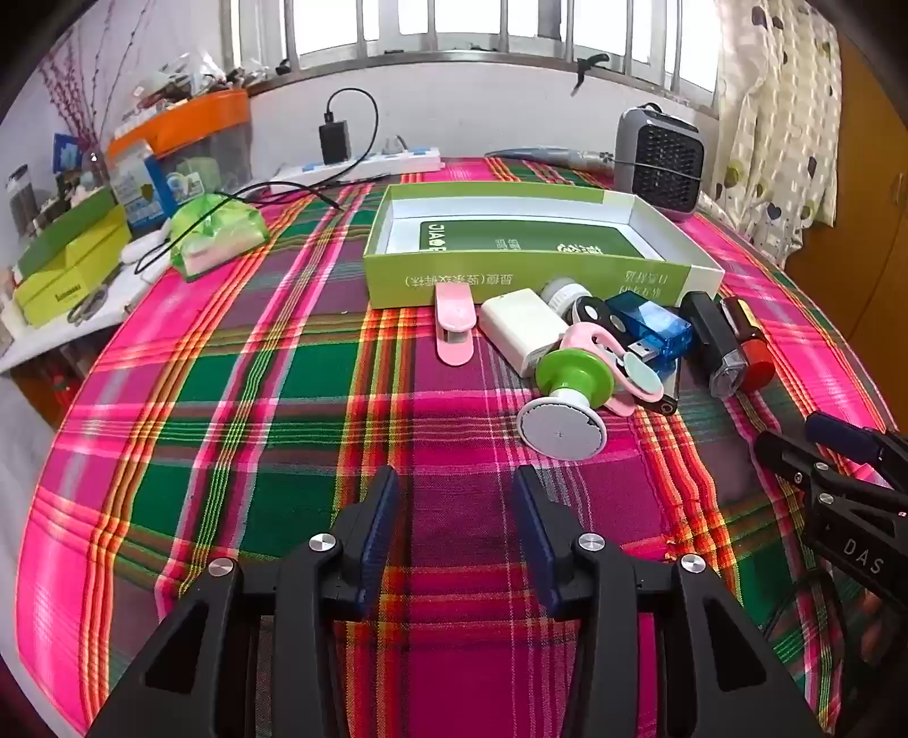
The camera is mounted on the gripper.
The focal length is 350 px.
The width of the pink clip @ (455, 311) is 1.7 cm.
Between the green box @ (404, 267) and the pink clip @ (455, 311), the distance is 4.2 cm.
